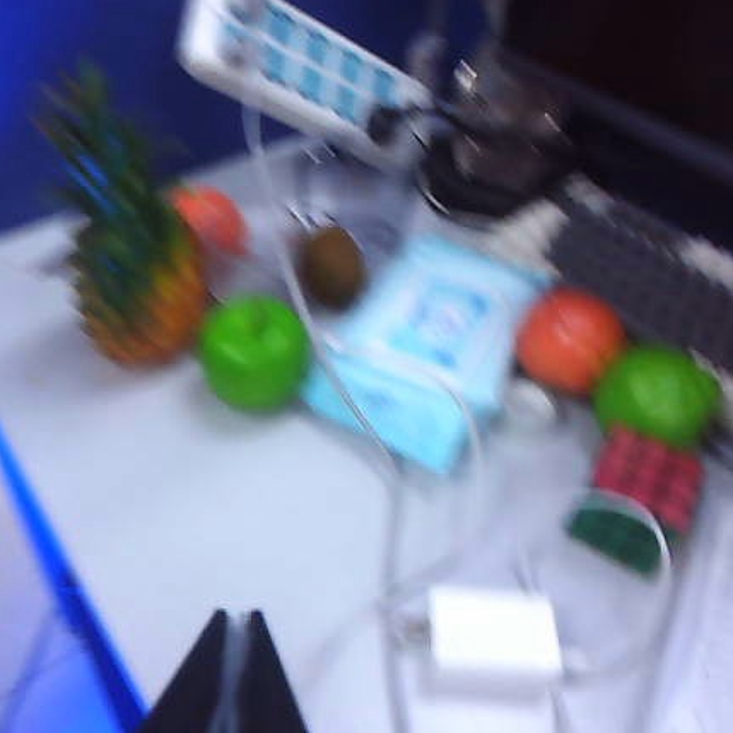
So how far away from us is the big green apple near x=255, y=347 in this picture? (in centimeters) Round it.
54 cm

Jaw opening for the big green apple near x=255, y=347? (in centimeters) Round it.
8 cm

